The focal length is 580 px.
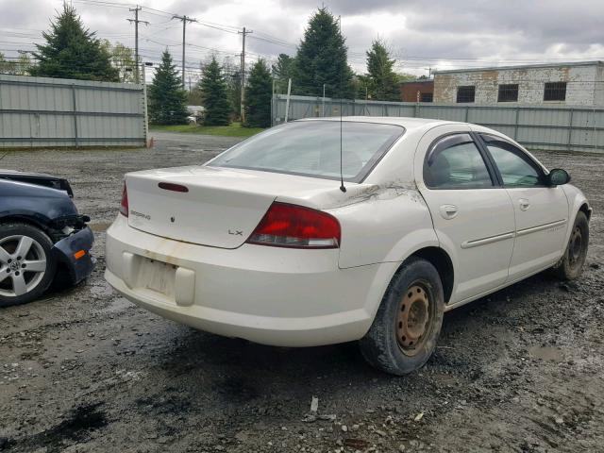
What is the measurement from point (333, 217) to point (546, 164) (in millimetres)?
19808

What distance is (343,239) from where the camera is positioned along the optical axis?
2910 mm

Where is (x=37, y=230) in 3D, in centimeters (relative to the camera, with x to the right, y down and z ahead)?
(-210, 3, 457)

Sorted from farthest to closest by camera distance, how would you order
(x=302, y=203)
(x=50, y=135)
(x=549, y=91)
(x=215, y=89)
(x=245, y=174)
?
(x=215, y=89) > (x=549, y=91) > (x=50, y=135) > (x=245, y=174) > (x=302, y=203)

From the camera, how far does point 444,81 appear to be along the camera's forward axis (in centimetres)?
3991

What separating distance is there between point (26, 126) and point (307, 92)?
911 inches

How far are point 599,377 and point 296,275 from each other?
2.11 m

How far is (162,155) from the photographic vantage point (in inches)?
832

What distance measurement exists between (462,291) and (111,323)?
2521 millimetres

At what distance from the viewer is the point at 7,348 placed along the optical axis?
373 cm

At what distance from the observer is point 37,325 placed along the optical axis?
4164 millimetres

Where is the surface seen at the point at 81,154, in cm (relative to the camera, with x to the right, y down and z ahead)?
(-784, -257, 2048)

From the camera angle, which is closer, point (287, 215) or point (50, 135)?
point (287, 215)

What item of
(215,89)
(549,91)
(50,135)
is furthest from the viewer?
(215,89)

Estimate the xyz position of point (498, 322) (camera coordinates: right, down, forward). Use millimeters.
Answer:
(1526, 743, 4469)

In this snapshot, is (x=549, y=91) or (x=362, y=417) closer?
(x=362, y=417)

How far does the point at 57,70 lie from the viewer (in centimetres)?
3091

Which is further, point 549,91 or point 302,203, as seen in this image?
point 549,91

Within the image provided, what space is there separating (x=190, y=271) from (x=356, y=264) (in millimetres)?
858

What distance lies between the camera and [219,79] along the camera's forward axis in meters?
51.6

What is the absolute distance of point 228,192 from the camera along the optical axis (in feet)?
9.87

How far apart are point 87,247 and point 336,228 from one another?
292cm

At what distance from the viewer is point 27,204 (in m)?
4.56
